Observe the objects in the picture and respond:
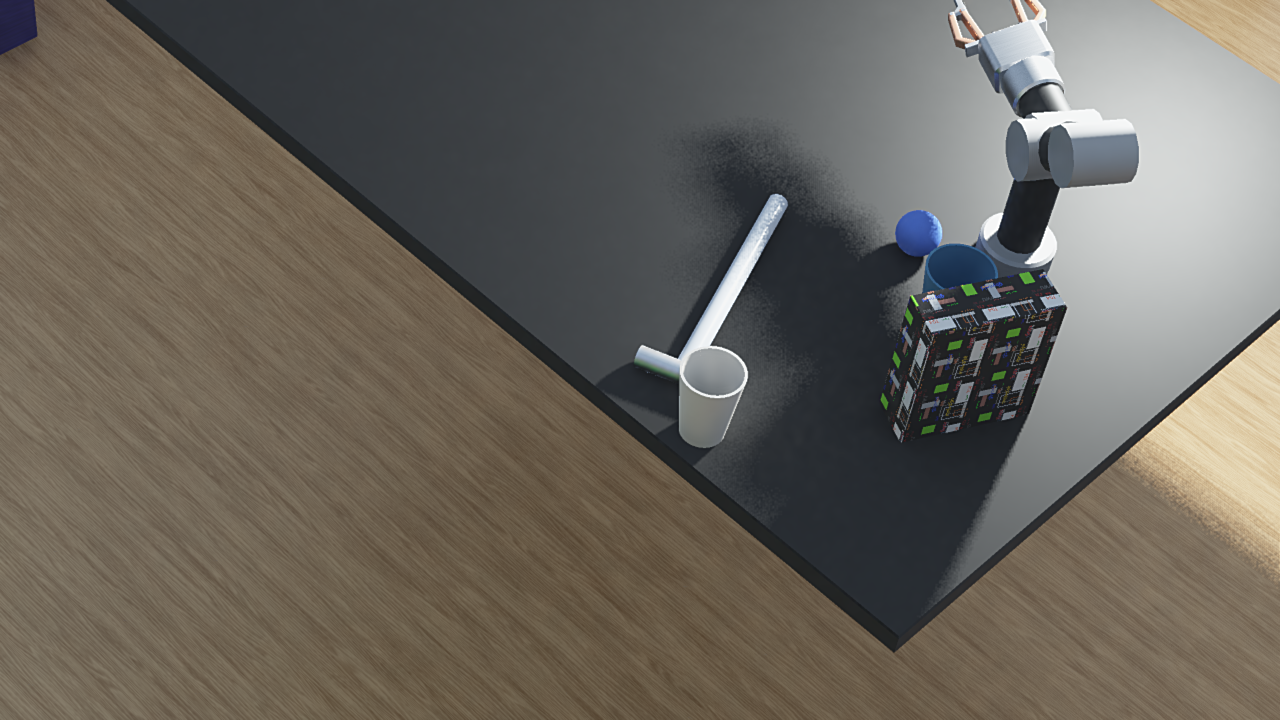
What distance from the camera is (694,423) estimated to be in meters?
2.675

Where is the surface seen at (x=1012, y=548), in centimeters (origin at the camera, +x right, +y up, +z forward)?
(41.6, -21.1, 269.1)

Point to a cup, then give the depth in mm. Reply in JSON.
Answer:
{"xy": [709, 394], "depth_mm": 2721}

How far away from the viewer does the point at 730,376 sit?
8.824 feet

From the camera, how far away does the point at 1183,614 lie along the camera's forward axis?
3760 millimetres

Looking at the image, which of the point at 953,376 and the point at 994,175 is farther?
the point at 994,175

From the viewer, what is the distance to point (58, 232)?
13.214 ft

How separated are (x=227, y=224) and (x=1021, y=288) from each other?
181.0 cm

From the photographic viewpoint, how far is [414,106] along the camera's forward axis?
302.5cm

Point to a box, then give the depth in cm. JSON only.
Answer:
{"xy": [971, 354], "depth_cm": 266.2}

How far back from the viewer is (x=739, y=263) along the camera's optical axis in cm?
287.1

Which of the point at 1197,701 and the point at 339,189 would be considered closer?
the point at 339,189

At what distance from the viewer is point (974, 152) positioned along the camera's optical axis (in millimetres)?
3085

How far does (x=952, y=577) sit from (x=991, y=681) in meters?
1.055

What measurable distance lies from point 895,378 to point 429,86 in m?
0.743

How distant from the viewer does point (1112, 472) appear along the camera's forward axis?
393.7 centimetres

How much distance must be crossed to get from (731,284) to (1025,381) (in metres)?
0.365

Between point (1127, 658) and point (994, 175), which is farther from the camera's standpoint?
point (1127, 658)

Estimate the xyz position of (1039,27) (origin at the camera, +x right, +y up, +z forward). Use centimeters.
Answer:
(48.4, 40.3, 291.9)
